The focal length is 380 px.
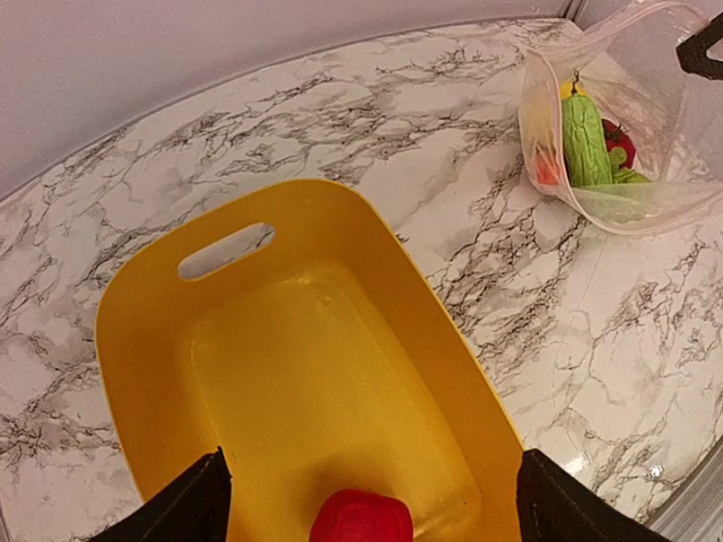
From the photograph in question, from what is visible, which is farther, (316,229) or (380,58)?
(380,58)

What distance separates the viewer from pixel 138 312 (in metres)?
0.24

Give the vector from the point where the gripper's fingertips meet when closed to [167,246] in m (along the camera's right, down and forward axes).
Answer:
(-0.139, -0.075, 0.144)

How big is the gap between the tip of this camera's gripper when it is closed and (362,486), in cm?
21.8

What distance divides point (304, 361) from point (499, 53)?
52.2 cm

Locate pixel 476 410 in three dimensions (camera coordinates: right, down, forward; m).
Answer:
(0.069, 0.085, 0.230)

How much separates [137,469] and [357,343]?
0.20 metres

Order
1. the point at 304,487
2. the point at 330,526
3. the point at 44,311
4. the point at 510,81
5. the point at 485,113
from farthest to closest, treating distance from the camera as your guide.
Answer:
the point at 510,81 → the point at 485,113 → the point at 44,311 → the point at 304,487 → the point at 330,526

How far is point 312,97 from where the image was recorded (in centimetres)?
43.8

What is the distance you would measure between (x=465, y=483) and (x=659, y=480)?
22.5cm

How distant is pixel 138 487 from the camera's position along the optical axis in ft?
0.56

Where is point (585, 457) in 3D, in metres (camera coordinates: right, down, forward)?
(0.204, 0.168, 0.291)

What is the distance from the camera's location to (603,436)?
0.980 feet

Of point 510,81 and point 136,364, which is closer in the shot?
point 136,364

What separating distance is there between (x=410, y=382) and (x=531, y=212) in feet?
0.74

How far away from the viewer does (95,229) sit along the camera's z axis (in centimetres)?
36.2

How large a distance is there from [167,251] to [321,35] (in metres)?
0.42

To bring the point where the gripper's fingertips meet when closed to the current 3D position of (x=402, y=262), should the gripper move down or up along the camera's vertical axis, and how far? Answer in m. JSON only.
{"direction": "up", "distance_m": 0.063}

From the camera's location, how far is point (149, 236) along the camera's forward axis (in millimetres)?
361

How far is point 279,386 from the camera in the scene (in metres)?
0.31

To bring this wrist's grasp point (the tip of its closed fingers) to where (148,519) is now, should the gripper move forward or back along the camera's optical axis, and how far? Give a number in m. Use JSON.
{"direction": "back", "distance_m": 0.035}

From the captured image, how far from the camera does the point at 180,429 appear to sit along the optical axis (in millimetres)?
253

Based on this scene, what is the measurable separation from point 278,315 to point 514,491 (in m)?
0.24

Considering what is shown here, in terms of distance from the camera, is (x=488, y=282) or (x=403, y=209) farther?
(x=403, y=209)

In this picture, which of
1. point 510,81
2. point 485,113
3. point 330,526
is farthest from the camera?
point 510,81

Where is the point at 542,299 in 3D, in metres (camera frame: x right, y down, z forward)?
(0.171, 0.021, 0.348)

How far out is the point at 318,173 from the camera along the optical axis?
0.39 metres
